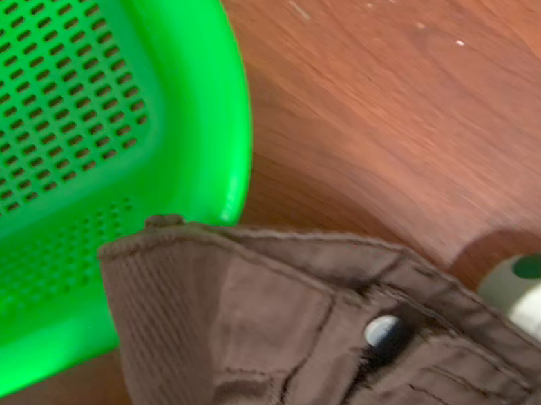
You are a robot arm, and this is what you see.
<question>Work out whether the surface at (108, 22) or the surface at (33, 288) is the more distant one.</question>
<answer>The surface at (108, 22) is farther.</answer>
<question>Need depth of the surface at (435, 105) from the camera.</question>
<answer>Roughly 0.218 m.</answer>
<question>How much distance separates the camera from the surface at (81, 352)?</question>
<answer>Approximately 0.135 m.</answer>
<question>Can you tell how far the surface at (233, 156) is from the camera?</question>
<answer>Around 0.124 m.</answer>
<question>Let me know the depth of the surface at (50, 164).</question>
<answer>0.209 m.</answer>
<question>If I'm looking through this camera, how far away is the surface at (448, 54)?</question>
<answer>0.214 m.</answer>
